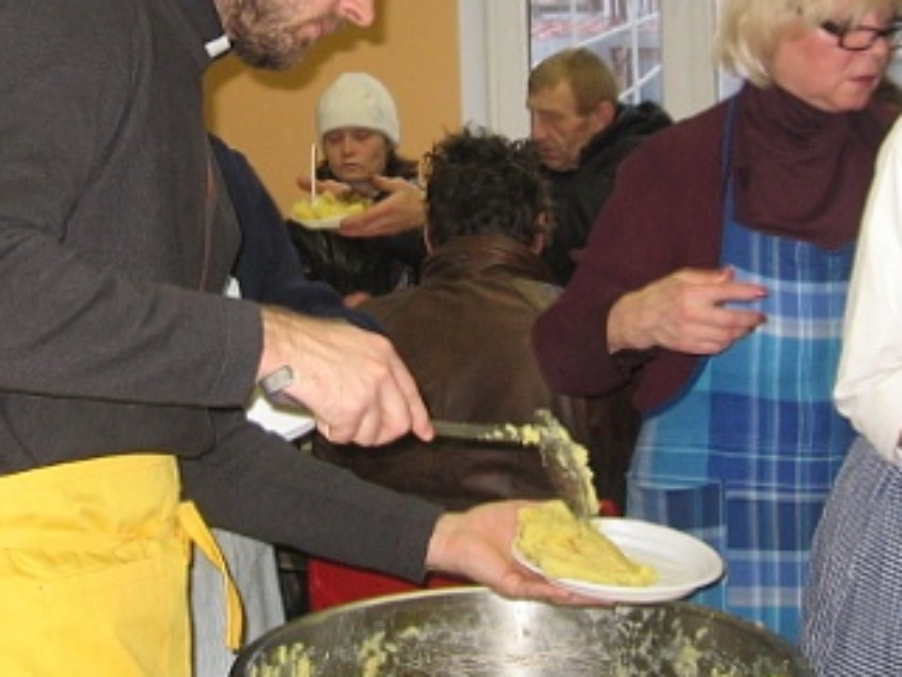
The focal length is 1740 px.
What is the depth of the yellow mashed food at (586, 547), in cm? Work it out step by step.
Opposite edges: (518, 514), (652, 584)
True size ≈ 15.9 cm
Size in the image = √((652 − 518)² + (584 − 514)²) = 151 px
Distance from the camera = focal length × true size / size in the image = 1740 × 15.9 / 151 = 183.2 cm
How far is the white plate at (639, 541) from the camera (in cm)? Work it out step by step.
Opposite edges: (548, 577), (698, 592)
True size ≈ 16.7 cm
Size in the image = √((698 − 548)² + (592 − 577)²) = 151 px
Distance from the camera = focal length × true size / size in the image = 1740 × 16.7 / 151 = 192.4 cm
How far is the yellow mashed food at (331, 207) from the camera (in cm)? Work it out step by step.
Opposite edges: (289, 210), (365, 207)
True size ≈ 20.9 cm
Size in the image = √((365 − 289)² + (210 − 207)²) = 76 px
Distance from the camera = focal length × true size / size in the image = 1740 × 20.9 / 76 = 478.5 cm
